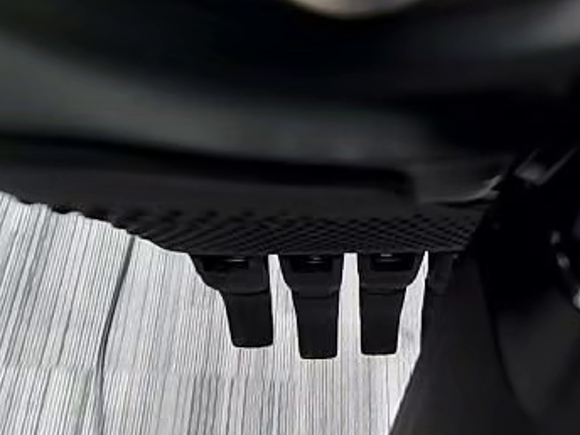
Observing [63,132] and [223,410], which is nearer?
[63,132]

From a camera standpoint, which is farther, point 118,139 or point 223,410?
point 223,410

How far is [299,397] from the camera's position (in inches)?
25.24

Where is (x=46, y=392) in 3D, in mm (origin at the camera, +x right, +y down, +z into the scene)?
(-300, 219, 658)

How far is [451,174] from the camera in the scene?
0.203ft

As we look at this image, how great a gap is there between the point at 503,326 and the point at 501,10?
0.034 meters

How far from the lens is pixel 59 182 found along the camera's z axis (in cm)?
7.1

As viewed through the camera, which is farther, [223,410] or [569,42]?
[223,410]

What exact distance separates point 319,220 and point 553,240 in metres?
0.035

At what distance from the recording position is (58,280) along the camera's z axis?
0.751 meters

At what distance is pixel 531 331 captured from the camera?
0.056m

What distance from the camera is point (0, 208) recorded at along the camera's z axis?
0.822m

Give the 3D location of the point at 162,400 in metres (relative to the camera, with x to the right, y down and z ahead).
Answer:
(-0.160, 0.232, 0.647)

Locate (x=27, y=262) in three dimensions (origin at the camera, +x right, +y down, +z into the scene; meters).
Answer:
(-0.358, 0.067, 0.769)

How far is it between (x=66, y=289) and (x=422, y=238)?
0.742 meters

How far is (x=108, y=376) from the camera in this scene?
66.8cm

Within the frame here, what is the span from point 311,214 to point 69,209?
0.112 feet

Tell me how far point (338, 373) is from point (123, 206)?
0.624m

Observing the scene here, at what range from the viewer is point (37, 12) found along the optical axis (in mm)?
56

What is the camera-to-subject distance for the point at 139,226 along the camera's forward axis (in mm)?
87

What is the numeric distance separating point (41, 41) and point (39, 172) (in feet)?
0.059
